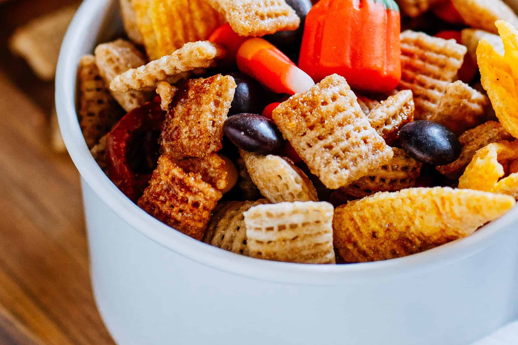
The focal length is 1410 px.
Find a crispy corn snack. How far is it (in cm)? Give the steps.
Pixel: (412, 222)
Edge pixels: (333, 237), (513, 201)
Size in pixels = √((513 − 333)² + (237 − 201)²) = 184 px
Real size ≈ 3.9 cm
Depth = focal length × real size ÷ size in pixels = 1410 × 3.9 ÷ 184 = 29.9 cm
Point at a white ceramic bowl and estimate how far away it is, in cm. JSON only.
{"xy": [291, 306], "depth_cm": 30.2}
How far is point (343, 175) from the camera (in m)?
0.304
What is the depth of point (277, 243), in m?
0.293
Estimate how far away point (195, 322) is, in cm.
31.8
